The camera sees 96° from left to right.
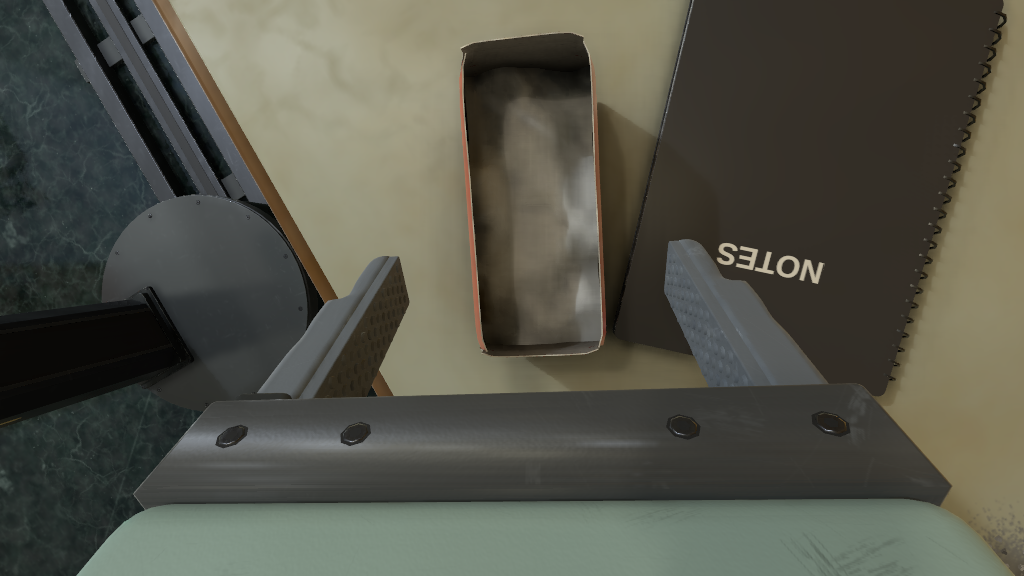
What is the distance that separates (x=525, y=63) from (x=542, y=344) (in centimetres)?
13.8

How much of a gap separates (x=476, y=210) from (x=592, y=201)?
58mm

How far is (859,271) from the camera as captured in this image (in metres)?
0.246

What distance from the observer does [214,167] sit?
42.99 inches

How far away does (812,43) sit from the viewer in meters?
0.237

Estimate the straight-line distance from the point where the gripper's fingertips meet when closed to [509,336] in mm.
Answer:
83

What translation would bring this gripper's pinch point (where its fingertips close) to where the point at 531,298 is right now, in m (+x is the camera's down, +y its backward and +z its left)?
(0.011, -0.074, -0.003)

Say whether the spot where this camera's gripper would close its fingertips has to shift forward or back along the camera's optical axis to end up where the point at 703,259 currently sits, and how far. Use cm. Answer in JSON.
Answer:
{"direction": "back", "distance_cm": 2.4}

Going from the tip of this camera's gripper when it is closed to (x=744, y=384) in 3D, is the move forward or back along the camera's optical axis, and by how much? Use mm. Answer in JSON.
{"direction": "back", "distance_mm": 68}

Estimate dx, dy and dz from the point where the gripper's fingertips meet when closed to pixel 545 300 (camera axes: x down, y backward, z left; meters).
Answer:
(0.012, -0.074, -0.010)

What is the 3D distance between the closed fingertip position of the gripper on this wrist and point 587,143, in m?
0.101

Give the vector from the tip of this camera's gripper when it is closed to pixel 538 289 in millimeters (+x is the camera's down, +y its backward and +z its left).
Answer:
(6, -73, -6)

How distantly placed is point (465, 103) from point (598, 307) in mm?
122

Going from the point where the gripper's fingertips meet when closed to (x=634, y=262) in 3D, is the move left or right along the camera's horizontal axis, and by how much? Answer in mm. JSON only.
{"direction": "right", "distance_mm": 61}

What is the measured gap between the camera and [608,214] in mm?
265

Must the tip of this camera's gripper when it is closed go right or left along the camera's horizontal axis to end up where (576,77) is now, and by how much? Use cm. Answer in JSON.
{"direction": "right", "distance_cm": 2.5}

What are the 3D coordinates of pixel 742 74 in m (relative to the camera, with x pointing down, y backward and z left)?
(-0.112, -0.242, -0.121)

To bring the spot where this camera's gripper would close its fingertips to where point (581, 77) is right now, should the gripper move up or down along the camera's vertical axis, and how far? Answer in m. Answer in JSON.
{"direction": "up", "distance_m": 0.098}

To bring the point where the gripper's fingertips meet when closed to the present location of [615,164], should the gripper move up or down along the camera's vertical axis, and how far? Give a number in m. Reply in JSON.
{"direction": "up", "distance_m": 0.065}

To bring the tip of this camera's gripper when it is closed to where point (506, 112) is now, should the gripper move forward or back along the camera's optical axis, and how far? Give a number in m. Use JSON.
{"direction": "forward", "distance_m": 0.061}
